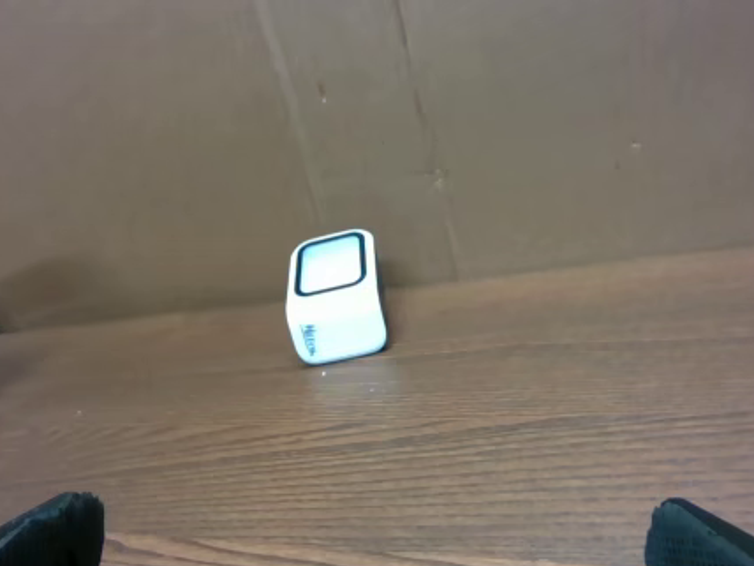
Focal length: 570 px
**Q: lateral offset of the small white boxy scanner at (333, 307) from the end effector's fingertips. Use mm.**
Maybe 43 millimeters left.

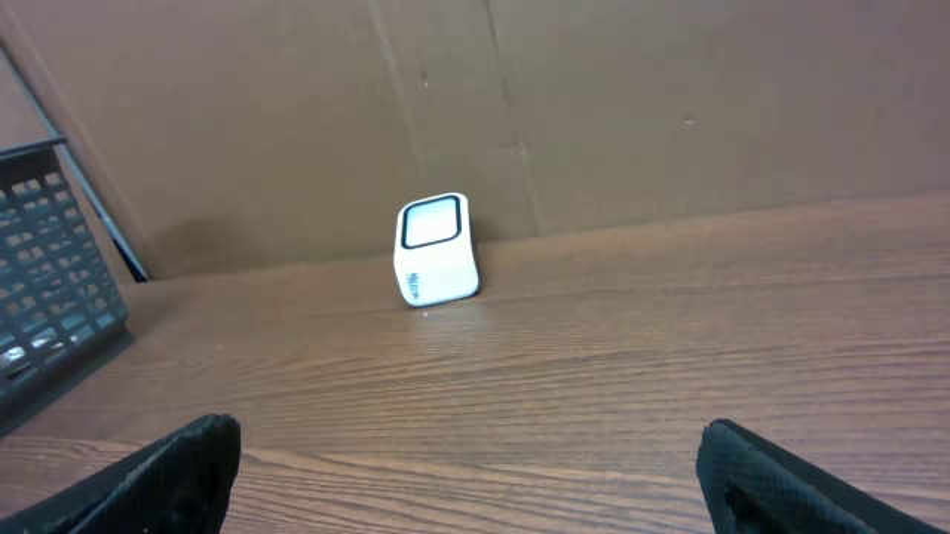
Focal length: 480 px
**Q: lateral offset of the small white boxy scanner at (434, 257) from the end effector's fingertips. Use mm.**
Maybe 43 millimeters left.

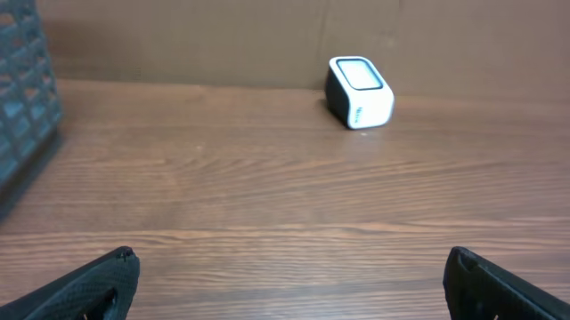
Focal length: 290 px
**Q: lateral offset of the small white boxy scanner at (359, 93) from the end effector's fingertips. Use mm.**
Maybe 121 millimeters right.

